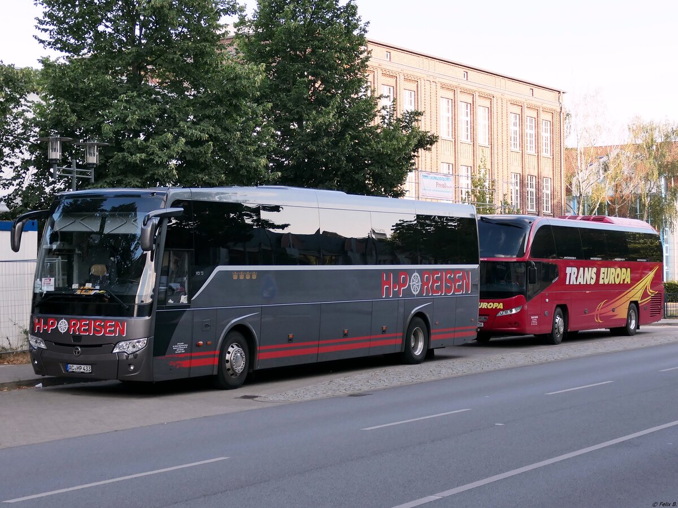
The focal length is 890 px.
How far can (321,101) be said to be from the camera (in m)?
31.0

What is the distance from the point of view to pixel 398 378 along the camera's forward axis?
1773cm

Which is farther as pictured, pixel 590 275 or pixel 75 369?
pixel 590 275

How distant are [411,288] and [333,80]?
12.5 m

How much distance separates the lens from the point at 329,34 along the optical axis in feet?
100

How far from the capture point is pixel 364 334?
19.0 metres

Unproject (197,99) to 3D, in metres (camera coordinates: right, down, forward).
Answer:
(-3.76, -4.10, 23.70)

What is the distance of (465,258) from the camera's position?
2217 cm

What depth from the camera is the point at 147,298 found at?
14.2 metres

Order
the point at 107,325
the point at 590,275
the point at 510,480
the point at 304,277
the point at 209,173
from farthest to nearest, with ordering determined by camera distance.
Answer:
the point at 590,275 > the point at 209,173 > the point at 304,277 > the point at 107,325 > the point at 510,480

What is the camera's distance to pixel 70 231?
14.8 m

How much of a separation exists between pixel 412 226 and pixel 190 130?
6.50 m

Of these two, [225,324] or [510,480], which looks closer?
[510,480]

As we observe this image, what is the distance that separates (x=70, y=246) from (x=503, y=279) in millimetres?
14142

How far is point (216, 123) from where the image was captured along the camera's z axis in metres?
24.0

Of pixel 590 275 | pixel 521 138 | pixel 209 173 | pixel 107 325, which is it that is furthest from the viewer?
pixel 521 138

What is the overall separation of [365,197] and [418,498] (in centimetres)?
1249

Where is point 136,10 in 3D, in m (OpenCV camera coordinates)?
(-5.24, -6.31, 23.09)

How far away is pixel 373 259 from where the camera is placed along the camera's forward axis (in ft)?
63.0

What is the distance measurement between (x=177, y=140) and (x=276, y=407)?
11.2 metres

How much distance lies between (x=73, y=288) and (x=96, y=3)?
37.0 ft

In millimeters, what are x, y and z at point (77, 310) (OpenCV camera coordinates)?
(-4229, 917, 14414)

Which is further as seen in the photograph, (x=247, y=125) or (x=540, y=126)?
(x=540, y=126)
